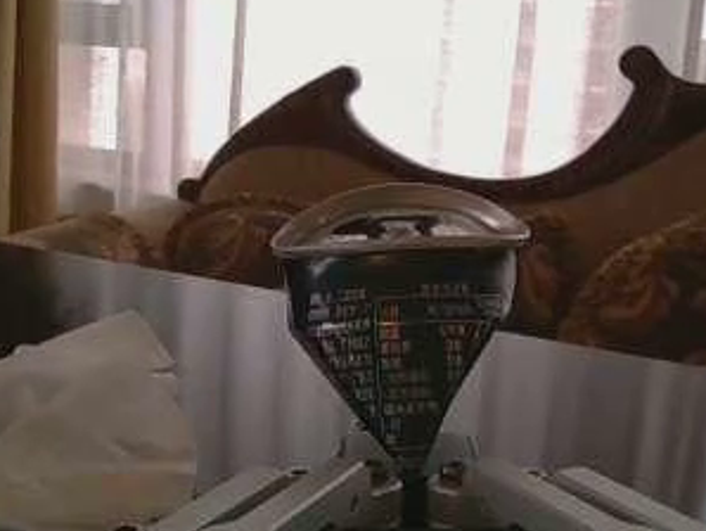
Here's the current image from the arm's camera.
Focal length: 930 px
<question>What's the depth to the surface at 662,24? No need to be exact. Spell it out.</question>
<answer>Seven feet</answer>
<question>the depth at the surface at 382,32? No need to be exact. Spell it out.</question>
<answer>Eight feet</answer>
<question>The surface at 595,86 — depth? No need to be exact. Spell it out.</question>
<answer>Seven feet</answer>
